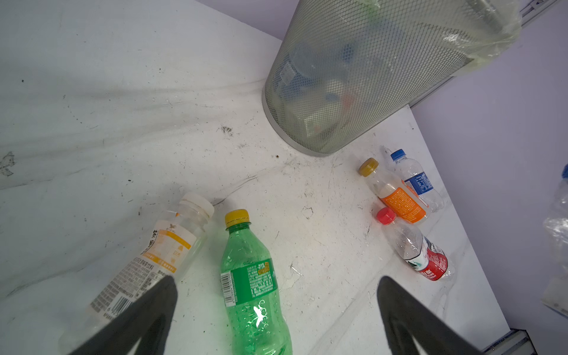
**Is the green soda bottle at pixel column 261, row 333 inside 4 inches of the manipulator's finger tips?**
no

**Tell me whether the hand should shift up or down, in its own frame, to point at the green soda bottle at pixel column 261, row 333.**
down

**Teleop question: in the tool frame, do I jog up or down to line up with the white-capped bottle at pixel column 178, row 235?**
down

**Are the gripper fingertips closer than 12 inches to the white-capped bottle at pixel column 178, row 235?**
yes

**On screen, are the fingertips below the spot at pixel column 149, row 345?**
no

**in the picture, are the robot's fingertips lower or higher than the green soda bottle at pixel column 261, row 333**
higher

